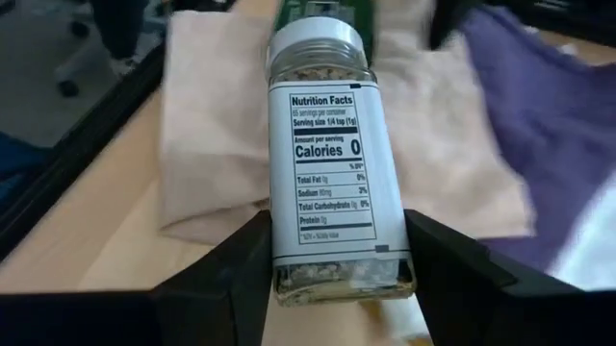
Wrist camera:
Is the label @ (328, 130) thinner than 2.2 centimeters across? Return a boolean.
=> false
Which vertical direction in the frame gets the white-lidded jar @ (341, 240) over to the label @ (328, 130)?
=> up
